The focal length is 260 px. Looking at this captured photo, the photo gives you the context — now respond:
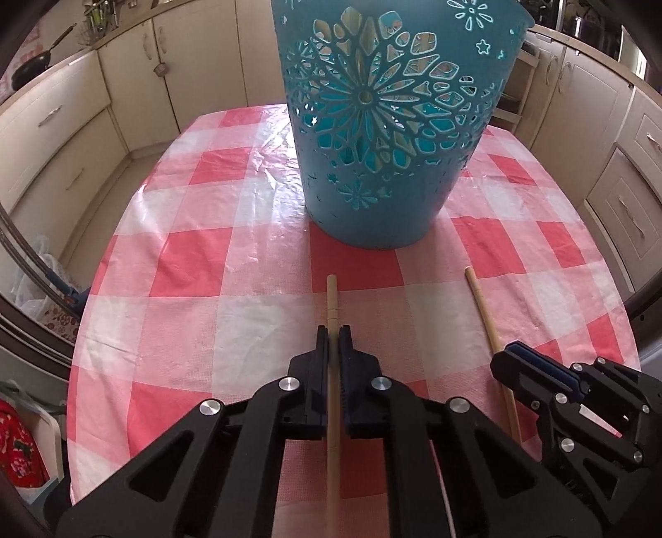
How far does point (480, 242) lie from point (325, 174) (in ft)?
0.422

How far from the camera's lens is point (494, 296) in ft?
0.476

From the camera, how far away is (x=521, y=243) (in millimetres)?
171

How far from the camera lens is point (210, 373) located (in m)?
0.116

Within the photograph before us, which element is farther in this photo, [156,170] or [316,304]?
[156,170]

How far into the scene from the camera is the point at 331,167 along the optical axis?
0.396 feet

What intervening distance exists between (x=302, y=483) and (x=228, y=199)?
19.8 centimetres

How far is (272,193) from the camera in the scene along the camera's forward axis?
19.2 centimetres

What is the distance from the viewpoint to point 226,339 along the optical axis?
5.01 inches

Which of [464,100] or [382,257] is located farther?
[382,257]

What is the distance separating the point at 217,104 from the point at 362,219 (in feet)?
3.724

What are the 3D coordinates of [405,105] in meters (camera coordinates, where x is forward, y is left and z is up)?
(0.078, -0.028, 0.061)

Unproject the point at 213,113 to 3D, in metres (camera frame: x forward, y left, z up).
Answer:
(0.286, 0.165, 0.222)

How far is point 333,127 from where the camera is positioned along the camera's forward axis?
9.9 centimetres

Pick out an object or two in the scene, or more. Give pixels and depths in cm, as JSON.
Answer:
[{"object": "teal basket", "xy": [385, 124], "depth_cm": 8.7}]

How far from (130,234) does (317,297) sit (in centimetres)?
16.7

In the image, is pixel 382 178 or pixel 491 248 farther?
pixel 491 248

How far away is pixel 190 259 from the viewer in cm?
15.5
